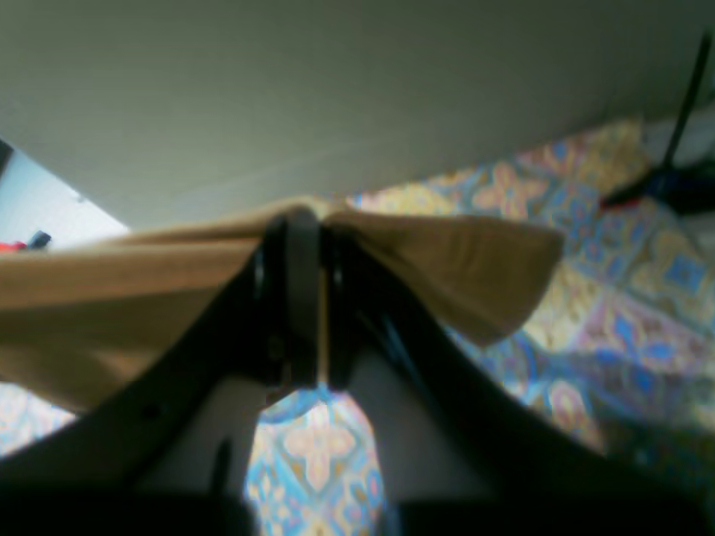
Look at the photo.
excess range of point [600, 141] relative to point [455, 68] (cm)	9.2
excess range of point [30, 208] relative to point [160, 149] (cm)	38.1
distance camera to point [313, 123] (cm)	45.7
